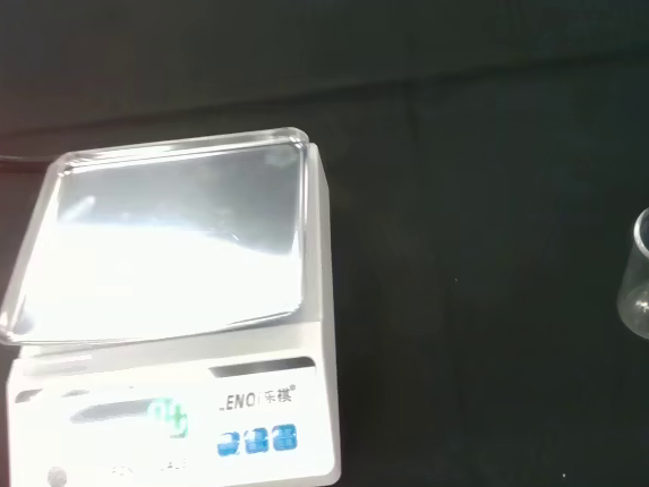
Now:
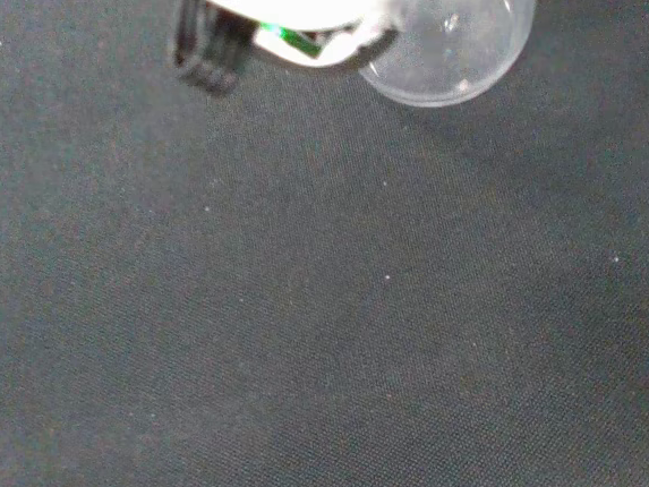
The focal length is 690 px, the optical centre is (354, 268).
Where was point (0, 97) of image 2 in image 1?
[458, 306]
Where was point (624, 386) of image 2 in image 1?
out of view
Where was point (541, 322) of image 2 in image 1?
out of view
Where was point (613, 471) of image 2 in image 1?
out of view
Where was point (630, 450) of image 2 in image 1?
out of view
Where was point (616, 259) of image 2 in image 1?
out of view
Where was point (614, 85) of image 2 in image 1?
out of view
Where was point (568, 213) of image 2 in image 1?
out of view
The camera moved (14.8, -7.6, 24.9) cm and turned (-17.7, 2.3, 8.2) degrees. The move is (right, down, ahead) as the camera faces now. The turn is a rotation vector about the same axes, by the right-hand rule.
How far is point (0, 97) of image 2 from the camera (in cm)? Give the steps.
Same point in image 1: (458, 306)
Lens distortion: small
With the camera's turn undone = (458, 306) rotated by (17.7, -2.3, -8.2) degrees = (422, 76)
Parallax in x = 422 - 0 = 422 px
Pixels from centre = 422 - 354 = 68 px
Depth = (focal length * move right - pixels from centre * move ahead) / parallax = (690 * 14.8 - 68 * 24.9) / 422 = (10212 - 1693.2) / 422 = 8518.8 / 422 = 20.2 cm
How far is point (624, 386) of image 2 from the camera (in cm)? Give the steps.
Same point in image 1: out of view, so can't triangulate
Depth by eye: about 15.4 cm
